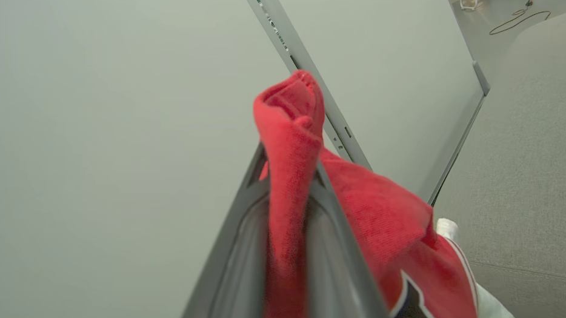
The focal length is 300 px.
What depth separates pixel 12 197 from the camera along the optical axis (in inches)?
15.11

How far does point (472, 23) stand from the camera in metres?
2.636

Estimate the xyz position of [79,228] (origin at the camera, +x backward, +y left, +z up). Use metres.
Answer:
(-0.436, 0.301, -0.104)

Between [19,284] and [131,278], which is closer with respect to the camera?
[19,284]

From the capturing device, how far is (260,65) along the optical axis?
64.8cm

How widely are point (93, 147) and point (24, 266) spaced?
0.182m

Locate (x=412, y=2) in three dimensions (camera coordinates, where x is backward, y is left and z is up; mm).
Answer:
(-1038, -485, 584)

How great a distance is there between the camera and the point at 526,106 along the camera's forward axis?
675 mm

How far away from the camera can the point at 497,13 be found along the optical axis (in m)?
2.453

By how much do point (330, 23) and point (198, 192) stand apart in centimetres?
57.5

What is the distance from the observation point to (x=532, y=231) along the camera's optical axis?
0.456 meters

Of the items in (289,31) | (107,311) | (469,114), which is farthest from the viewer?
(469,114)

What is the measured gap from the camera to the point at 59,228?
0.419 meters

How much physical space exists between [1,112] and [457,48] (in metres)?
1.496

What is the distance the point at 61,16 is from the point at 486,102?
38.98 inches

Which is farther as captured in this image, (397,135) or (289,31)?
(397,135)

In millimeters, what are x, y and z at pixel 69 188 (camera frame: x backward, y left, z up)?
(-426, 314, -43)

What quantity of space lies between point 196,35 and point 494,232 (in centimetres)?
63.5

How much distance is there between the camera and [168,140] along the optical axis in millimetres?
519

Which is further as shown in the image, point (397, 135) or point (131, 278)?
point (397, 135)

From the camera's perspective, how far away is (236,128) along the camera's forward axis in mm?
606

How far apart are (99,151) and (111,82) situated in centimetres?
11.4

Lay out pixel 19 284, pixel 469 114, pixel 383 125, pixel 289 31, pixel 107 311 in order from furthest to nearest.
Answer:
pixel 469 114 → pixel 383 125 → pixel 289 31 → pixel 107 311 → pixel 19 284
